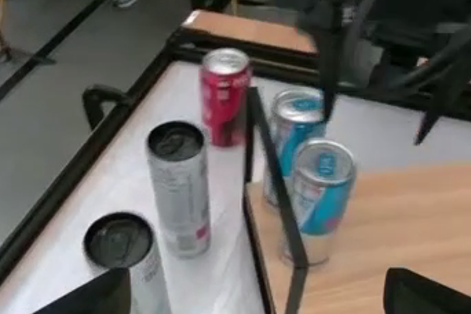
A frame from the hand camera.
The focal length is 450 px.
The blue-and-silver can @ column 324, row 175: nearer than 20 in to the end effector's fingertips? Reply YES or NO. YES
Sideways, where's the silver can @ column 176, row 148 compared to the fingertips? 1.8 in to the left
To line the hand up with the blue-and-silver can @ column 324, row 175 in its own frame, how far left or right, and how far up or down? 3.1 in to the right, 1.7 in down
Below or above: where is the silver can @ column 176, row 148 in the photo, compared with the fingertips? above
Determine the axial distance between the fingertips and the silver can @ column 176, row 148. 12.1 in
